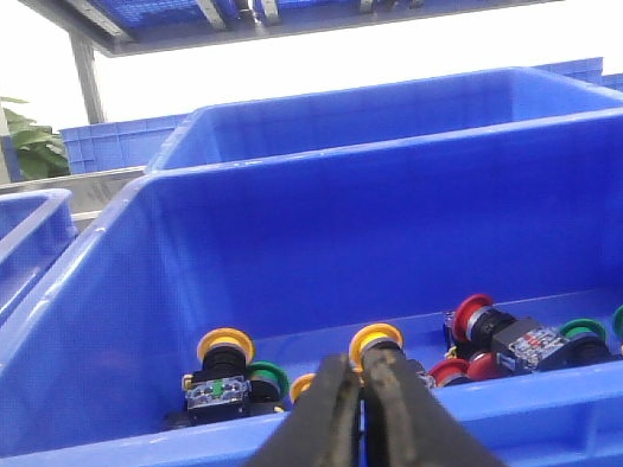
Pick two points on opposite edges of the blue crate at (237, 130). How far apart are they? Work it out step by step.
True size ≈ 43.0 cm
Edges: (166, 141), (593, 85)
Apparent size = √((593 - 166)² + (141 - 85)²) = 431 px
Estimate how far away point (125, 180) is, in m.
1.081
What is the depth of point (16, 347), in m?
0.237
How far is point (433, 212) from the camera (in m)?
0.479
